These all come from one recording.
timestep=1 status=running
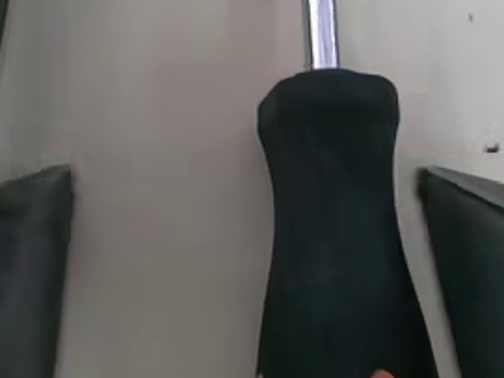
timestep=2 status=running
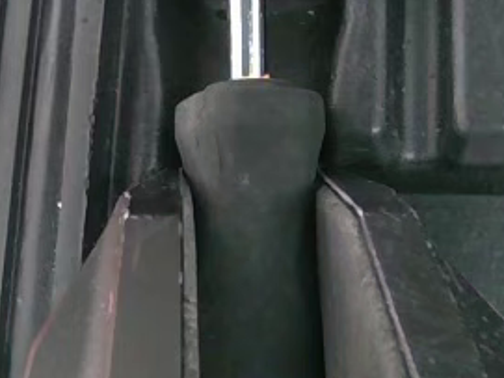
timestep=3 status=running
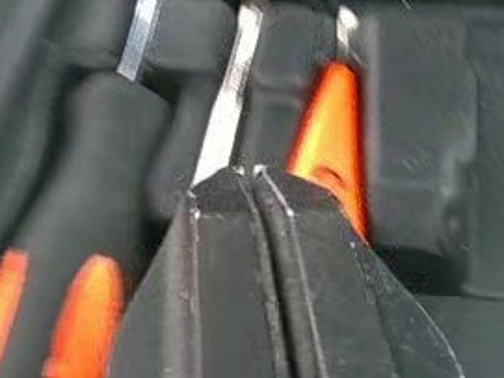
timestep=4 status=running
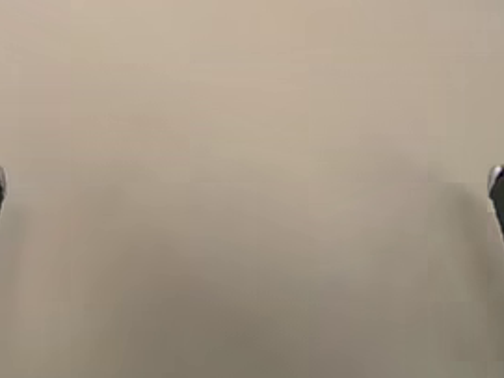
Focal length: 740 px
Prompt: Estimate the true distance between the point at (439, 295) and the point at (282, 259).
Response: 2.2 centimetres.

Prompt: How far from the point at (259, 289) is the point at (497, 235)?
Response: 3.5 centimetres.

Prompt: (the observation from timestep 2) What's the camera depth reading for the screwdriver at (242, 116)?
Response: 9.2 centimetres.

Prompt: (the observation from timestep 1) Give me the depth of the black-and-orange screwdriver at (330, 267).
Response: 9.1 centimetres.

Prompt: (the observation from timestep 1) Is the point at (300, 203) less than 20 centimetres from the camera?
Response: Yes.

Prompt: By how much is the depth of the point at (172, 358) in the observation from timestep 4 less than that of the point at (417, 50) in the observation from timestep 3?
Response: 4.0 centimetres.

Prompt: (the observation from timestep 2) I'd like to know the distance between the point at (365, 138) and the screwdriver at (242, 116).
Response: 1.6 centimetres.

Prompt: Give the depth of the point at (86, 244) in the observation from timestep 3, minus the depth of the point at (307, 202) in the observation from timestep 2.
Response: 2.8 centimetres.

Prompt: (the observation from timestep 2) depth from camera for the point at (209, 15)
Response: 10.7 centimetres.

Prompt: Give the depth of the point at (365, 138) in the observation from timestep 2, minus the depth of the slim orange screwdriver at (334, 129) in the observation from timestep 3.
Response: -3.8 centimetres.

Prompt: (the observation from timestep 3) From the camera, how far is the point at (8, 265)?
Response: 12.0 centimetres.

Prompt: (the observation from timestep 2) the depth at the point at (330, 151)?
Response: 9.8 centimetres.

